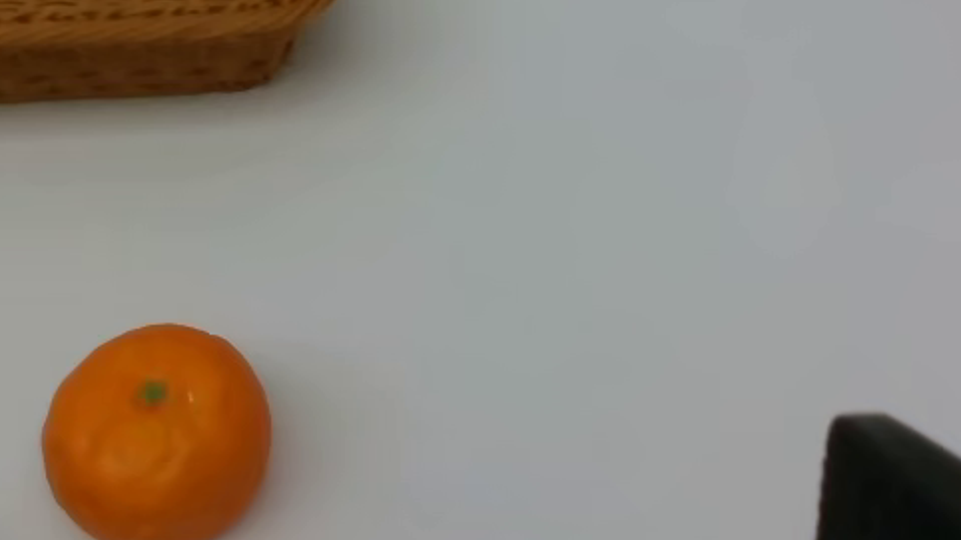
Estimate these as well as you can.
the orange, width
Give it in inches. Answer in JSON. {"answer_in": 2.9}
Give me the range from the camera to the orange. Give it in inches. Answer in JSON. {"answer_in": 14.6}
